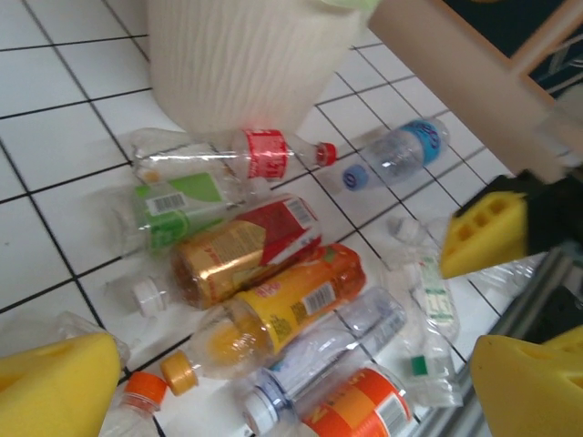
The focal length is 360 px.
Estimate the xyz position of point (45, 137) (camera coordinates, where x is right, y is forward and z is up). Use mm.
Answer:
(-259, 378, 89)

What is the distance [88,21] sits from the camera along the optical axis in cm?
48.7

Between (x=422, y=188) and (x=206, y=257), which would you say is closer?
(x=206, y=257)

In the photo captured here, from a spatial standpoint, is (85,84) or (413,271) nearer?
(413,271)

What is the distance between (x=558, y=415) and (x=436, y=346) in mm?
327

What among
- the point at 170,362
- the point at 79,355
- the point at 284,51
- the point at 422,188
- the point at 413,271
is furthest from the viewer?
the point at 422,188

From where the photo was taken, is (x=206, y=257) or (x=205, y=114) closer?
(x=206, y=257)

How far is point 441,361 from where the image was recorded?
357 mm

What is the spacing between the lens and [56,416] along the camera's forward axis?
72 mm

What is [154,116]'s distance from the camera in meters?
0.443

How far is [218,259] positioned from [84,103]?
0.271m

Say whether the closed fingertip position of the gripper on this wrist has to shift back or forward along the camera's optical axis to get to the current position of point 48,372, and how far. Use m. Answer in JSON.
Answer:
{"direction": "back", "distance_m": 0.024}

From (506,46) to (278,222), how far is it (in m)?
0.602

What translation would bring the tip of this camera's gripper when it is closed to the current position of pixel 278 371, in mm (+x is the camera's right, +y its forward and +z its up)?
(-12, 243, -108)

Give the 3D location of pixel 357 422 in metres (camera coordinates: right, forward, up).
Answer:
(0.053, 0.280, -0.158)

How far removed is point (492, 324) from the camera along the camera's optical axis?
0.459 metres

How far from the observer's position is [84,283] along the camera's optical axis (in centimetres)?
31.9

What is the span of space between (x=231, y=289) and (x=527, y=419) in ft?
0.867

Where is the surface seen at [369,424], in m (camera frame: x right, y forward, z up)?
(0.063, 0.282, -0.161)

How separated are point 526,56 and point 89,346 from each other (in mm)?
794

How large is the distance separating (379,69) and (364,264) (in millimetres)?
435

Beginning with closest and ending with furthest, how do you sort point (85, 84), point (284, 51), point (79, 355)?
point (79, 355) → point (284, 51) → point (85, 84)

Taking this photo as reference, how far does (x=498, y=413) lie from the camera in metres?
0.083

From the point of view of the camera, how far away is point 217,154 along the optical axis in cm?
43.4

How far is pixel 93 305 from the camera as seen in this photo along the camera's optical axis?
1.023 ft

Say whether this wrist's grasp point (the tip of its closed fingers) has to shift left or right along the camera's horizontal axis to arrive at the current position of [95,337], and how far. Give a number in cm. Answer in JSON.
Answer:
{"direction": "left", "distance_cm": 4.8}

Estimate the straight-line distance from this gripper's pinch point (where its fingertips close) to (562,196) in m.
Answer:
0.201
